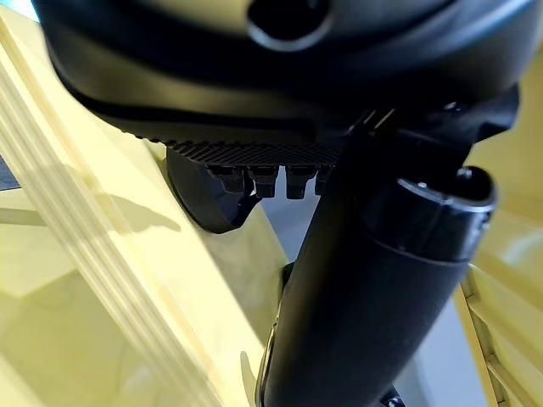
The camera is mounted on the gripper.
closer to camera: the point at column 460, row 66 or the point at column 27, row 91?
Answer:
The point at column 460, row 66.
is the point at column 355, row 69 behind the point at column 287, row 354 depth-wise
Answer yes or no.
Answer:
No.
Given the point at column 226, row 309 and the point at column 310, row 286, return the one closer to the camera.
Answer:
The point at column 310, row 286.
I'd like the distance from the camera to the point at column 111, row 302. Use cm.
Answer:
About 18.2 cm.
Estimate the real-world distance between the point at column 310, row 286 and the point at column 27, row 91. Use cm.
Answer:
About 21.7 cm.
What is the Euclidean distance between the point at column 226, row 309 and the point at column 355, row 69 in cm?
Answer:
About 27.7 cm.
